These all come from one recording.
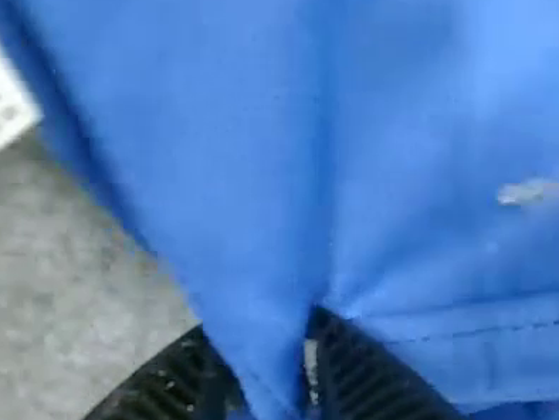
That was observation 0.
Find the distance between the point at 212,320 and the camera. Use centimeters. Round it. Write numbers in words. twelve centimetres
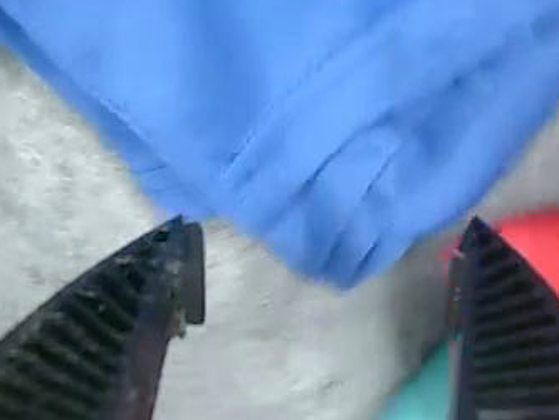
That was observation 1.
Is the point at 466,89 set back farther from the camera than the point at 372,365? no
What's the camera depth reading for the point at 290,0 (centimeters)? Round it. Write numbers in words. seventeen centimetres
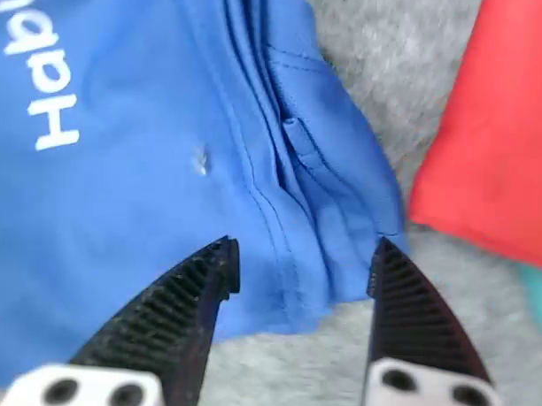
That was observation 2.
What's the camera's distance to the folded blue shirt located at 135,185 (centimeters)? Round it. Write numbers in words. seventeen centimetres
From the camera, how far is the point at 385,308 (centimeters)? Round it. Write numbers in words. ten centimetres
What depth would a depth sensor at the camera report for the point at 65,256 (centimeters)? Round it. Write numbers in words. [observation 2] eighteen centimetres
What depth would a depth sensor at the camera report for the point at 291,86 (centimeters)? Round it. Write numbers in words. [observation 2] fourteen centimetres
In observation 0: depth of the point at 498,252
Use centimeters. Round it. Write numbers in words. twelve centimetres
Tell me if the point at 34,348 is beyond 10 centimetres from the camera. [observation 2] yes
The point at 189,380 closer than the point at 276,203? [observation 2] yes
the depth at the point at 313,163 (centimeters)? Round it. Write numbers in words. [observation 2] fifteen centimetres
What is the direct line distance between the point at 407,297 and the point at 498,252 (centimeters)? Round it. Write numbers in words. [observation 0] two centimetres
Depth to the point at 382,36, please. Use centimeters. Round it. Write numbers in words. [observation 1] seventeen centimetres
